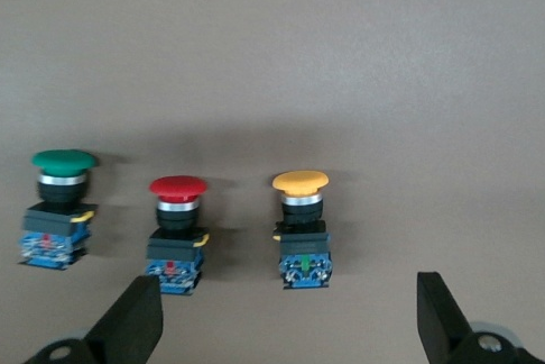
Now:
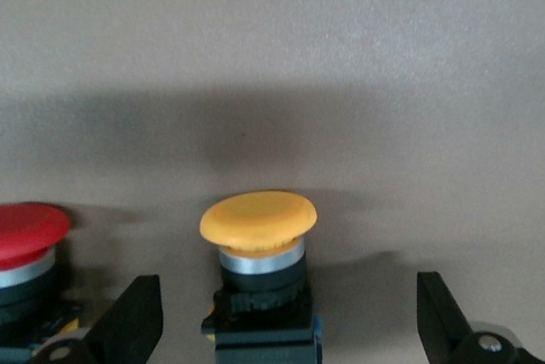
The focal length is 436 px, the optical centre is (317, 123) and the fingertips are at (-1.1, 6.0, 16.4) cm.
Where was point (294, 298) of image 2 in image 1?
[317, 218]
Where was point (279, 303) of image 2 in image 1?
[311, 220]
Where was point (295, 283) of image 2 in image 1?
[318, 211]
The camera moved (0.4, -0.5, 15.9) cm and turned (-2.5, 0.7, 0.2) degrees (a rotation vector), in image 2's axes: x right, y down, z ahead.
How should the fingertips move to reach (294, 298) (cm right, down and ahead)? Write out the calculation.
In image 1: (317, 218)
Lens distortion: small
Without the rotation = (317, 218) rotated by (2.5, -0.7, -0.2) degrees = (312, 198)
Shift in y = 198 − 298 = -100 px
Pixels from centre = 198 − 123 = 75 px
Depth = (focal length × move down − pixels from centre × move ahead) / shift = (436 × (-0.5) − 75 × 15.9) / (-100) = (-218 − 1192.5) / (-100) = -1410.5 / (-100) = 14.1 cm
Right of the camera = (x − centre x) × depth / focal length = (294 − 317) × 14.1 / 436 = -0.7 cm
Down from the camera = (y − centre y) × depth / focal length = (298 − 123) × 14.1 / 436 = 5.7 cm
From the fingertips = (right, down, depth) − fingertips = (-0.7, 5.7, 14.1) − (-1.1, 6.0, 16.4) = (0.4, -0.3, -2.3) cm
Would closing now pinch that exact spot? yes
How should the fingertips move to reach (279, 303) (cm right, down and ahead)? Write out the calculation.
In image 1: (311, 220)
Lens distortion: small
Without the rotation = (311, 220) rotated by (2.5, -0.7, -0.2) degrees = (306, 200)
Shift in y = 200 − 303 = -103 px
Pixels from centre = 200 − 123 = 77 px
Depth = (focal length × move down − pixels from centre × move ahead) / shift = (436 × (-0.5) − 77 × 15.9) / (-103) = (-218 − 1224.3) / (-103) = -1442.3 / (-103) = 14.0 cm
Right of the camera = (x − centre x) × depth / focal length = (279 − 317) × 14.0 / 436 = -1.2 cm
Down from the camera = (y − centre y) × depth / focal length = (303 − 123) × 14.0 / 436 = 5.8 cm
From the fingertips = (right, down, depth) − fingertips = (-1.2, 5.8, 14.0) − (-1.1, 6.0, 16.4) = (-0.1, -0.2, -2.4) cm
Would closing now pinch that exact spot? yes
